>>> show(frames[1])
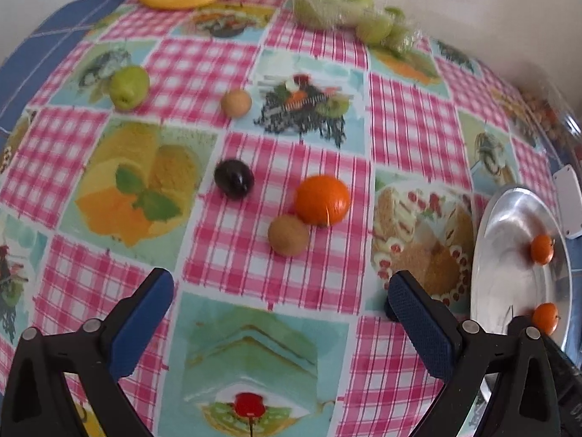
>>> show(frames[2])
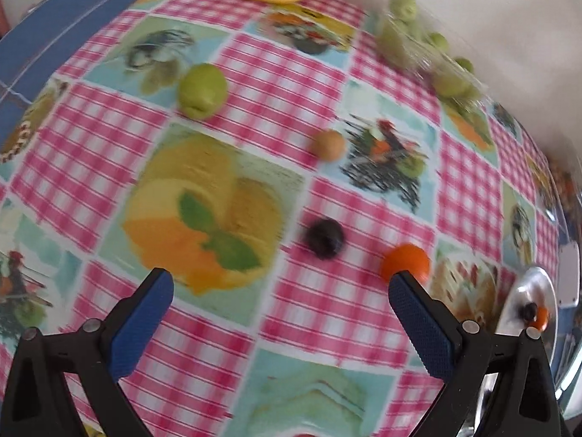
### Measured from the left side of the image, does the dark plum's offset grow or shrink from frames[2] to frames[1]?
shrink

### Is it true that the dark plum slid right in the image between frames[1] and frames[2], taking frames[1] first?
yes

